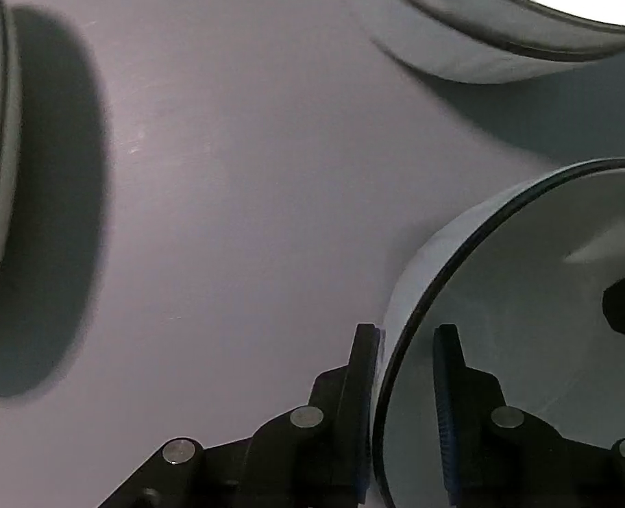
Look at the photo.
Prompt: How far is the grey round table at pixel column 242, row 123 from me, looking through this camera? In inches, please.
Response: I'd say 6.1 in.

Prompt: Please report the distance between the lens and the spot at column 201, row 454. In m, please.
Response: Around 0.073 m.

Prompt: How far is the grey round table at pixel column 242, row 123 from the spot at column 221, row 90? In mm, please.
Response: It's about 17 mm.

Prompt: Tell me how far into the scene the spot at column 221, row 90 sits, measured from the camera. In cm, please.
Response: Its depth is about 15.4 cm.

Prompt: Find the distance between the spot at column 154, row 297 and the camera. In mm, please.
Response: That's 159 mm.

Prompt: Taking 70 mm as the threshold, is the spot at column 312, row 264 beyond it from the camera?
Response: yes

